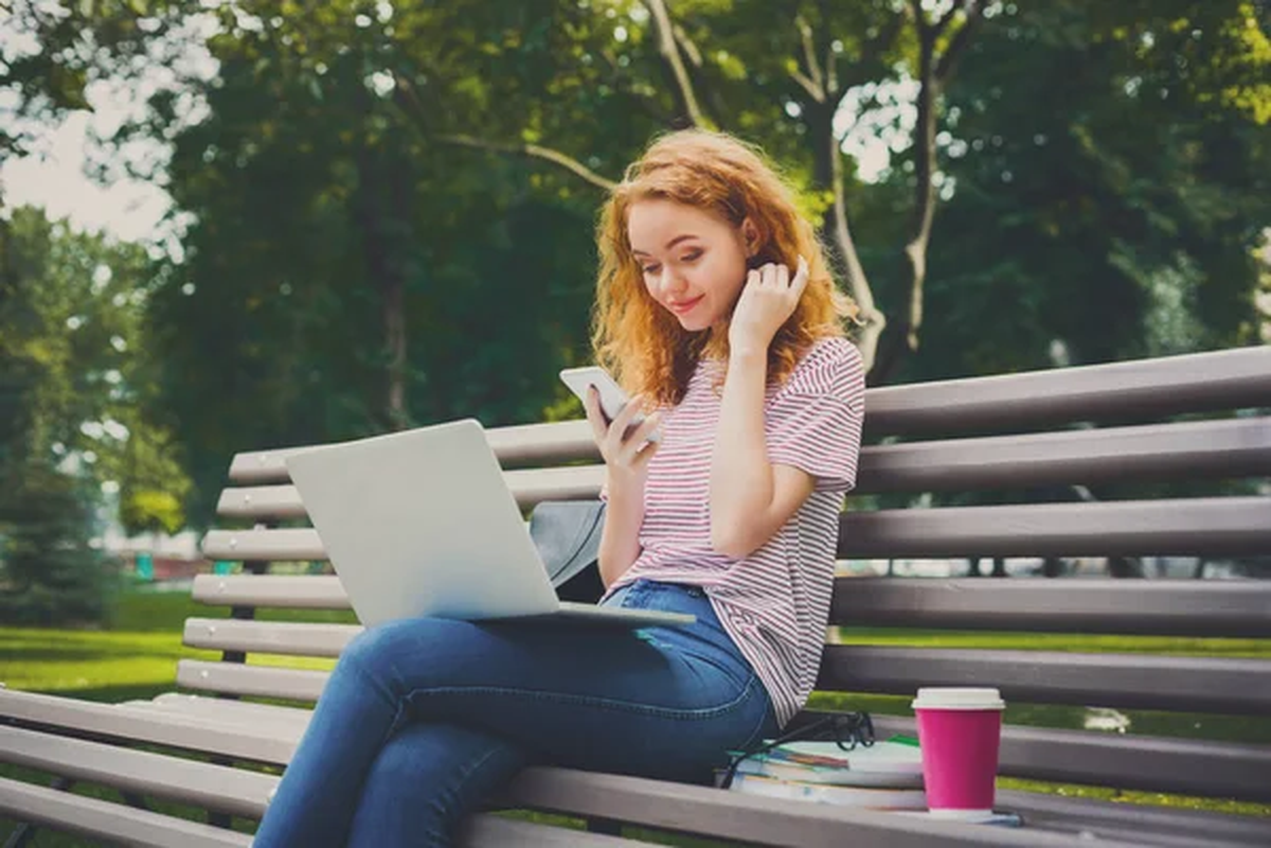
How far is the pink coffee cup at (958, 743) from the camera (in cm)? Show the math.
Edge pixels: (958, 687), (958, 813)
Physical size ≈ 17.6 cm
Size in the image = 813 - 687 = 126 px
Focal length ≈ 1730 px
Distance = focal length * physical size / size in the image = 1730 * 17.6 / 126 = 241.7 cm
